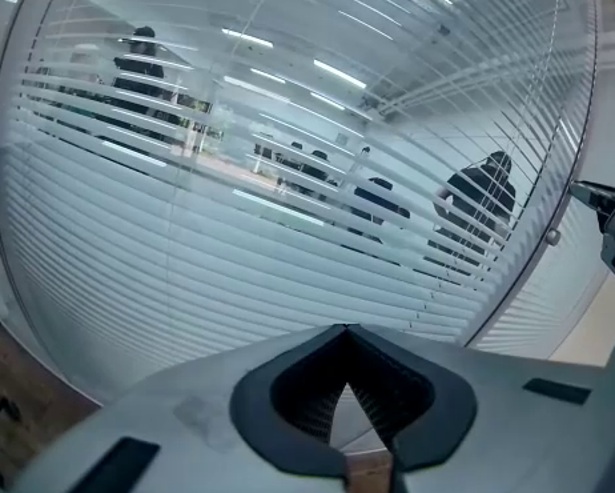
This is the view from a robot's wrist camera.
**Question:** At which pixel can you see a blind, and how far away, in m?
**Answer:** (245, 153), 0.178 m

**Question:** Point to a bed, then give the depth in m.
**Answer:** I can't find the bed in this picture.

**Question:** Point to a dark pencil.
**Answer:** I don't see any dark pencil in this image.

